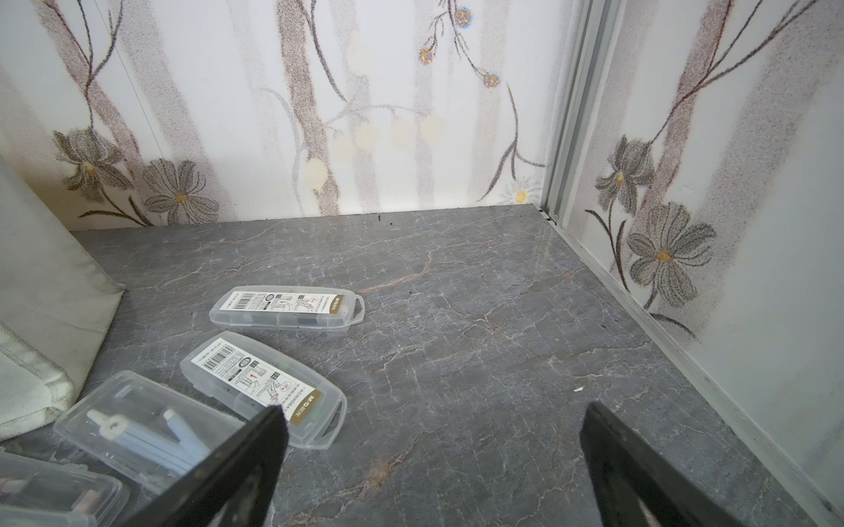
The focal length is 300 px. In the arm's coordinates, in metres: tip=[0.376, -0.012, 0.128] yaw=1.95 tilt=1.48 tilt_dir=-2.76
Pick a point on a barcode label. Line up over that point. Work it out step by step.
Barcode label: at (262, 388)
Where the gripper would land: below the image
Gap right in the image ≈ -0.123 m
Gap up in the image ≈ 0.080 m
Image right, in the arm's axes = (cos(yaw), sin(yaw)) = (cos(1.95), sin(1.95)) = (-0.370, 0.929)
Image up, in the arm's axes = (-sin(yaw), cos(yaw)) = (-0.929, -0.370)
Move = gap right * image right + gap up * image up = -0.123 * (-0.370, 0.929) + 0.080 * (-0.929, -0.370) = (-0.029, -0.144) m
Target = tip + move = (0.376, -0.012) + (-0.029, -0.144) = (0.347, -0.156) m
Distance to move = sqrt((-0.029)^2 + (-0.144)^2) = 0.147 m
Lined up already (within 0.02 m)? 0.147 >= 0.02, so no
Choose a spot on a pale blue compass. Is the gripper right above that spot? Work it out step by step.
Pale blue compass: at (148, 441)
Where the gripper would land: below the image
Gap right in the image ≈ -0.187 m
Gap up in the image ≈ 0.051 m
Image right, in the arm's axes = (cos(yaw), sin(yaw)) = (cos(1.95), sin(1.95)) = (-0.370, 0.929)
Image up, in the arm's axes = (-sin(yaw), cos(yaw)) = (-0.929, -0.370)
Move = gap right * image right + gap up * image up = -0.187 * (-0.370, 0.929) + 0.051 * (-0.929, -0.370) = (0.022, -0.193) m
Target = tip + move = (0.376, -0.012) + (0.022, -0.193) = (0.398, -0.205) m
Distance to move = sqrt(0.022^2 + (-0.193)^2) = 0.194 m
Lined up (within 0.02 m)? 0.194 >= 0.02, so no
